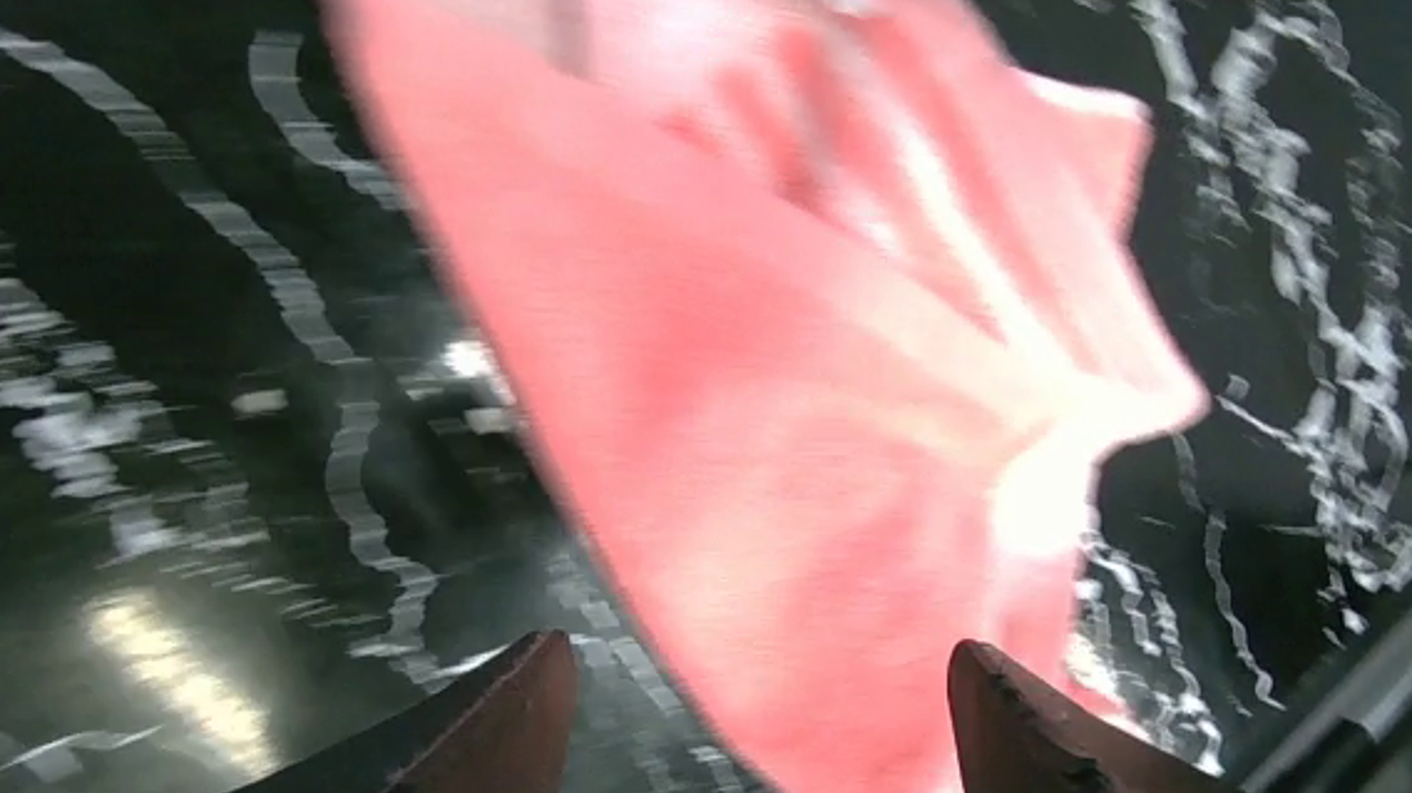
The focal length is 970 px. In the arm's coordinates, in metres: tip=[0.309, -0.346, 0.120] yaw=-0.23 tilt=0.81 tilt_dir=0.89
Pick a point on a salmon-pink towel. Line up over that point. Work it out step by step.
Salmon-pink towel: at (786, 259)
Where the gripper would land: (596, 562)
Gap right in the picture ≈ 0.036 m
Gap up in the picture ≈ 0.071 m
Picture right, in the arm's axes = (cos(yaw), sin(yaw)) = (cos(-0.23), sin(-0.23)) = (0.974, -0.228)
Picture up, in the arm's axes = (-sin(yaw), cos(yaw)) = (0.228, 0.974)
Move = gap right × picture right + gap up × picture up = 0.036 × (0.974, -0.228) + 0.071 × (0.228, 0.974) = (0.051, 0.061) m
Goal = tip + move = (0.309, -0.346) + (0.051, 0.061) = (0.360, -0.285) m
Distance to move = √(0.051² + 0.061²) = 0.080 m
Lined up to begin with (within 0.02 m)? 0.080 ≥ 0.02, so no
